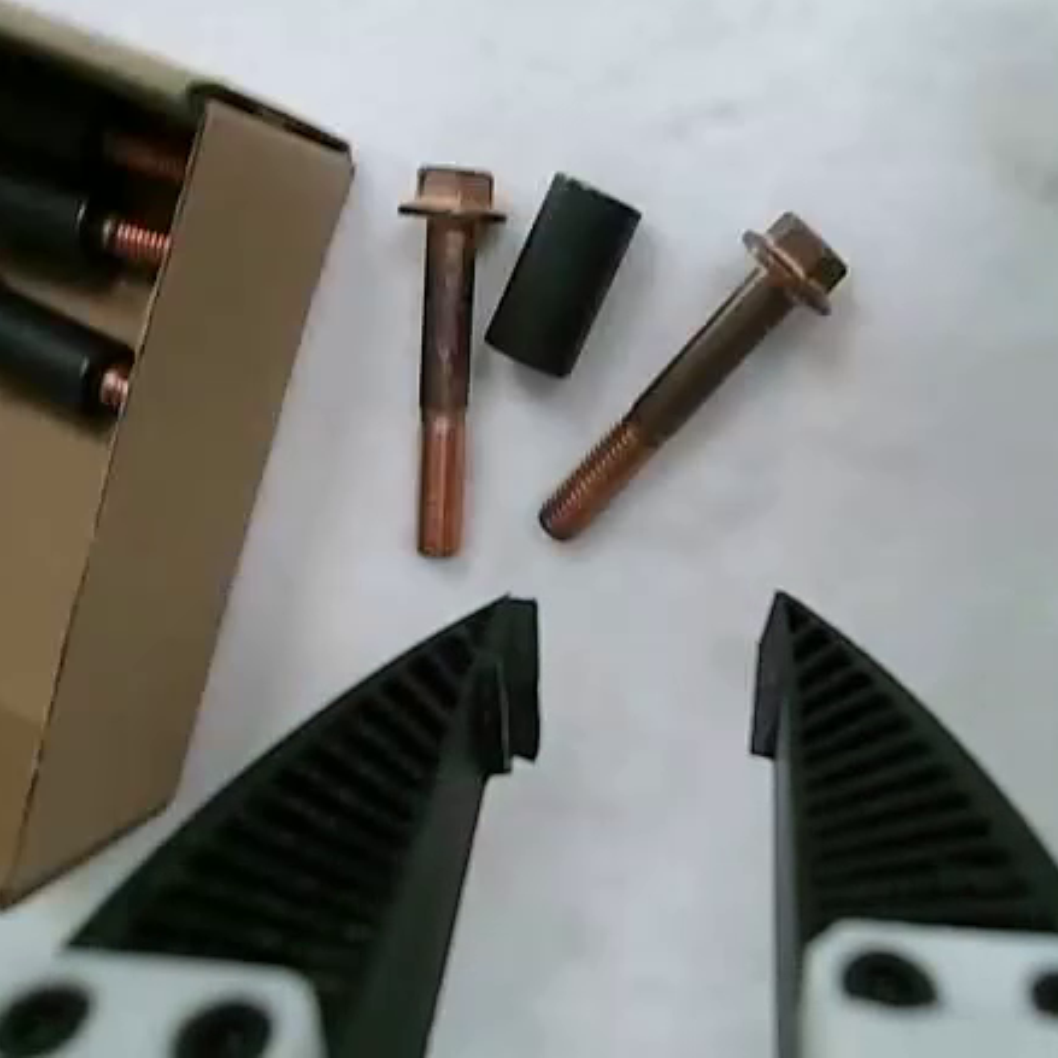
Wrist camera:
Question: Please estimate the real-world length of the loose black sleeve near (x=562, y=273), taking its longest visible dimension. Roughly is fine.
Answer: About 36 mm.

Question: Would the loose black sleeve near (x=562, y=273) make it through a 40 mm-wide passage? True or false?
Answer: True.

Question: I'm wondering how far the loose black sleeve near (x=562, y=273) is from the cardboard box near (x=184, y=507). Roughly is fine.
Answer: About 89 mm.

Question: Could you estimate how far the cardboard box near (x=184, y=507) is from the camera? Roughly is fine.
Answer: About 218 mm.

